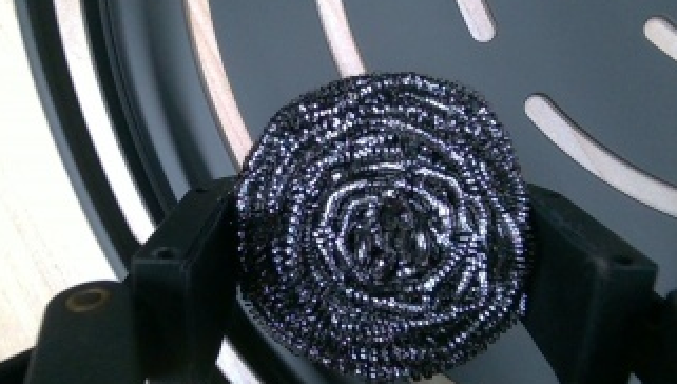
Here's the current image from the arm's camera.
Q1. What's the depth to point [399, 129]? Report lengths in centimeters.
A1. 6.9 cm

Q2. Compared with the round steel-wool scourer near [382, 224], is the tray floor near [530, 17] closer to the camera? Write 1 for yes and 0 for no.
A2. 0

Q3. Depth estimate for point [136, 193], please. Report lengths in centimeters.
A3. 14.2 cm

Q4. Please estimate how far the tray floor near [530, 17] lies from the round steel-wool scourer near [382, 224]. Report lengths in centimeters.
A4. 10.2 cm

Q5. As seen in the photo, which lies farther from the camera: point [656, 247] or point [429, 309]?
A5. Point [656, 247]

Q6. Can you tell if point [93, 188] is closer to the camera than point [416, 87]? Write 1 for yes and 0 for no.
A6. 0

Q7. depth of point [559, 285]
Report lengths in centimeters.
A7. 7.3 cm

